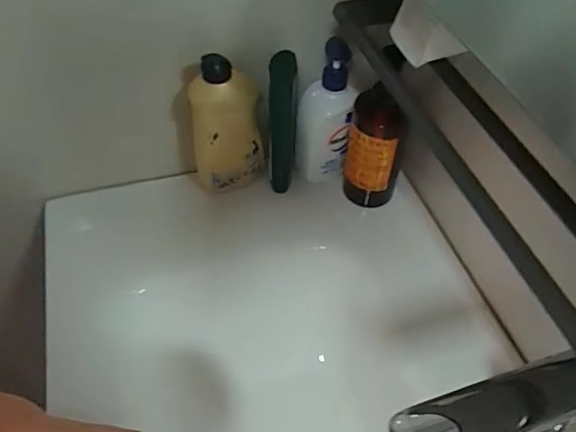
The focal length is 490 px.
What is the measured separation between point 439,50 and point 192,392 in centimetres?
52.1

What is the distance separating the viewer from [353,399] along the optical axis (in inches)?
24.75

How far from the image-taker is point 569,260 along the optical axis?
423mm

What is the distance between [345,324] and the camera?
617 millimetres

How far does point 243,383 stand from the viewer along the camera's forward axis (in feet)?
2.121

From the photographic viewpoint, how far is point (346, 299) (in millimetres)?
621

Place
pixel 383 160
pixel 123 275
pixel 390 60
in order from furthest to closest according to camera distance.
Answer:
1. pixel 123 275
2. pixel 383 160
3. pixel 390 60

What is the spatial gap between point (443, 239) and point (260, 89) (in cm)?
29.4

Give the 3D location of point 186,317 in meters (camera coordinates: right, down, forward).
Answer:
(-0.130, 0.131, 0.640)

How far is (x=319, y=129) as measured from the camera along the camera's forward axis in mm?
635

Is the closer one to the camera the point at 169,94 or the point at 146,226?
the point at 169,94

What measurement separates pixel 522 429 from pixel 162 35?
0.487m

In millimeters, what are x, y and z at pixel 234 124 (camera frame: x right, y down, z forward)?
(-62, -107, 582)

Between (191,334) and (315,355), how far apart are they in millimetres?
160

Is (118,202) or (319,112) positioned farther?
(118,202)

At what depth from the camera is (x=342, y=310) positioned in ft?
2.032

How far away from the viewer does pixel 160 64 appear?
0.570 m

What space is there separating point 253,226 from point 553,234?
386 millimetres

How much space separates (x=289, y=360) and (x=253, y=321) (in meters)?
0.068

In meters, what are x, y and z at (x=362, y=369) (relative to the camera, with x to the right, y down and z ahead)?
(0.095, 0.195, 0.621)

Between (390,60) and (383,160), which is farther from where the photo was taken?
(383,160)

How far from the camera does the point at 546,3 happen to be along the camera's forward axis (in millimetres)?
820

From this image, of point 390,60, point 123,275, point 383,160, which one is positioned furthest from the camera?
point 123,275
